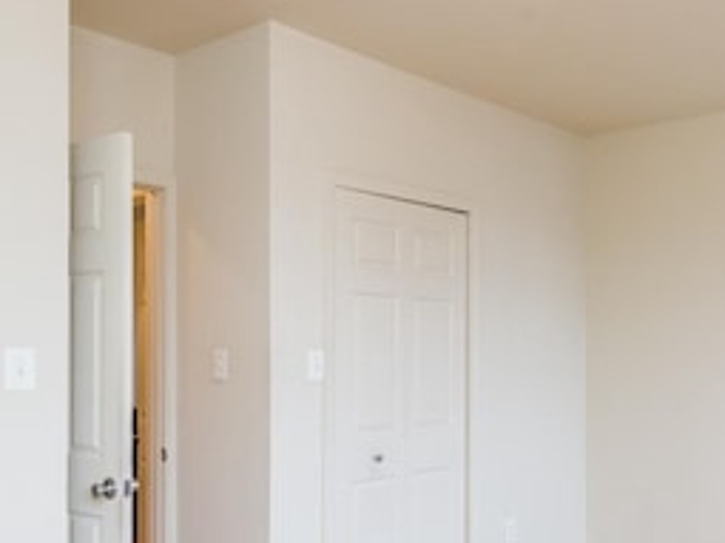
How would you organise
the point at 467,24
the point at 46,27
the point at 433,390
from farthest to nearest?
the point at 433,390, the point at 467,24, the point at 46,27

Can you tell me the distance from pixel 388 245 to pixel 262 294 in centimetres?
74

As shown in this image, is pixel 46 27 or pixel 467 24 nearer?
pixel 46 27

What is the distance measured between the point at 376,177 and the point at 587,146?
1.84m

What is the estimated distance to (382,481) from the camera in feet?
12.8

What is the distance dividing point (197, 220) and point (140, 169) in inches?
12.8

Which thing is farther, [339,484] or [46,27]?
[339,484]

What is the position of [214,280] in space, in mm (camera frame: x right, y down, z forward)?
(-597, 45, 3714)

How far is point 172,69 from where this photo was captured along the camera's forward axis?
3980 millimetres

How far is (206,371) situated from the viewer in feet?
12.2

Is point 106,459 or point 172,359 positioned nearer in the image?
point 106,459

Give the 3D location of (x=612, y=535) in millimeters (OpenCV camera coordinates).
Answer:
(1435, 1517, 4972)

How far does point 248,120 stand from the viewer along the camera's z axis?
143 inches

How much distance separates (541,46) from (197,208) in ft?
5.16

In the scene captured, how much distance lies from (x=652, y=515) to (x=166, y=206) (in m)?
3.07

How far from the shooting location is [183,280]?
12.6 ft

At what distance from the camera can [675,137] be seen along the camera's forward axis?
16.2 feet

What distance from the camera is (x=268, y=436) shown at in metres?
3.43

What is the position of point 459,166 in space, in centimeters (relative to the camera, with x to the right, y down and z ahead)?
(47, -49, 437)

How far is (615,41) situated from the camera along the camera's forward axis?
3715 mm

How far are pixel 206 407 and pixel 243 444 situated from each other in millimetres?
275

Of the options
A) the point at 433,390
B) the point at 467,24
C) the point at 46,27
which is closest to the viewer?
the point at 46,27

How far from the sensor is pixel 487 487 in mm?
4404
